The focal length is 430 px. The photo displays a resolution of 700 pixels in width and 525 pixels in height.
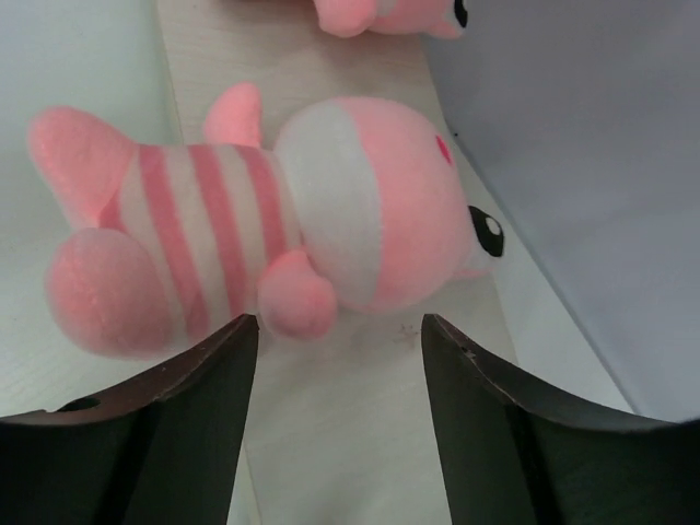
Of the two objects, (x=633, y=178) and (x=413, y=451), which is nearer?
(x=413, y=451)

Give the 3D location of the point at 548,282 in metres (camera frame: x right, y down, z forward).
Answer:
(0.211, 0.018, 0.453)

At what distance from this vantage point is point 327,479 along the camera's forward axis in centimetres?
21.0

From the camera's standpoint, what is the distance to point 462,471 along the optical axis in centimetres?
10.2

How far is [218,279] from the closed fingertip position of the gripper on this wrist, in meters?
0.047

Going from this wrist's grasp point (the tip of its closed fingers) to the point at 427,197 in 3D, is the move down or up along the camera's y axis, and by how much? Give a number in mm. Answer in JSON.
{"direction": "up", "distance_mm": 46}

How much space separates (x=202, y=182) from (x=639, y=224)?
1.284 ft

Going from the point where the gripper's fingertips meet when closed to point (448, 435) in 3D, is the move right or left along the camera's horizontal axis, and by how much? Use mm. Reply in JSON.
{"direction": "right", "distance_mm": 30}

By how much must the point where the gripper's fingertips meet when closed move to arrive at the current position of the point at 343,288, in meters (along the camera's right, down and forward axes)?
(0.001, -0.011, 0.023)

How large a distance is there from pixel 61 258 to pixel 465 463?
5.10 inches

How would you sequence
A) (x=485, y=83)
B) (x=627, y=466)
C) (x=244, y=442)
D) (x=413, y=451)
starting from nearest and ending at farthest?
(x=627, y=466)
(x=244, y=442)
(x=413, y=451)
(x=485, y=83)

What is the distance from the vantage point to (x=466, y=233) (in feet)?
0.585

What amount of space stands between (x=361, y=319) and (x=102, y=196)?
145 mm

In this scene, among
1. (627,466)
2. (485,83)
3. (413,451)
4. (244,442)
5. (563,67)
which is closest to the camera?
(627,466)

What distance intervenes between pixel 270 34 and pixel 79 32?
0.395ft

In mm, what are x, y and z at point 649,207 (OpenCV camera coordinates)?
(263, -52, 372)

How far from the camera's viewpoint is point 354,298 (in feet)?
0.573

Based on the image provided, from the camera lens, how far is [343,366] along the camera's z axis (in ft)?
0.755

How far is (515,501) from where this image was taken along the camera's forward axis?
7.1 cm

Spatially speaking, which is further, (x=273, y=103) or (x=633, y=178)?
(x=633, y=178)

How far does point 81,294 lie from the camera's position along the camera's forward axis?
12.9 centimetres

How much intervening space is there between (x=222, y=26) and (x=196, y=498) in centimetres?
24.8

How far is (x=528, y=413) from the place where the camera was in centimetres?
6.9

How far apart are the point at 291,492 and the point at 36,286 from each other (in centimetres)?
16.7

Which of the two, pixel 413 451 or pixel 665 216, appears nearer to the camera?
pixel 413 451

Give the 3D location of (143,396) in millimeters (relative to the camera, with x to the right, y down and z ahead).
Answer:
(-39, 24, 80)

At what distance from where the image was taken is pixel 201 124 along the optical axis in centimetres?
22.4
